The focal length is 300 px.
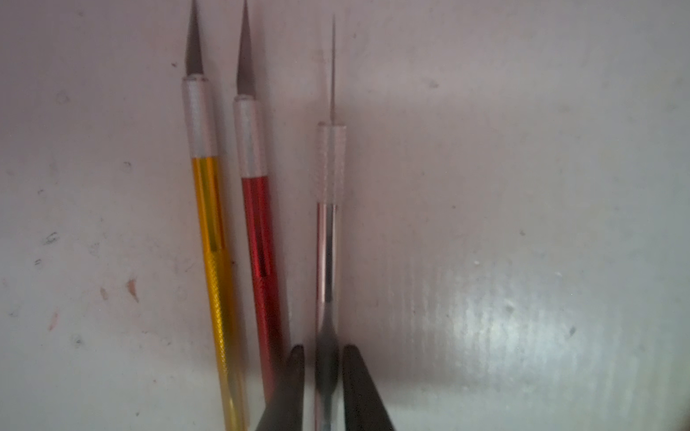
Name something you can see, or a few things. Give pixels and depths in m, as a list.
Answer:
- gold-handled knife (213, 257): 0.090 m
- red-handled knife (262, 230): 0.087 m
- white table (541, 166): 0.080 m
- silver knife (326, 230): 0.088 m

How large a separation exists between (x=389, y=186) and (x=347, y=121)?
2.1 cm

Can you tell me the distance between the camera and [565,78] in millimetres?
75

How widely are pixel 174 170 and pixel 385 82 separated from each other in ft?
0.223

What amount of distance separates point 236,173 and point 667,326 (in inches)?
4.94

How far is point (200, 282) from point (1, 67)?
3.62 inches

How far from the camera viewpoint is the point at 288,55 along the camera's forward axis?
0.078 m

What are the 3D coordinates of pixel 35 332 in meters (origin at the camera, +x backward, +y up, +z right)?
(-0.108, -0.042, -0.120)

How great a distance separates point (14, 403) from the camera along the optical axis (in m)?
0.117

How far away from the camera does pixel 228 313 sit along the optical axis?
95 millimetres

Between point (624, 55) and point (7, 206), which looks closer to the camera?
point (624, 55)

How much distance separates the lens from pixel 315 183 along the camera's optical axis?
0.087 meters

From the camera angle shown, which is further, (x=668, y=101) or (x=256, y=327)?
(x=256, y=327)

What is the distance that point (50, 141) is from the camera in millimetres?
89

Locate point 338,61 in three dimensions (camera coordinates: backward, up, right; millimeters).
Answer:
(-78, 39, -2)

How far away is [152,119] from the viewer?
85mm

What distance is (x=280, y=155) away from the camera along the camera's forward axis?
8.5 centimetres
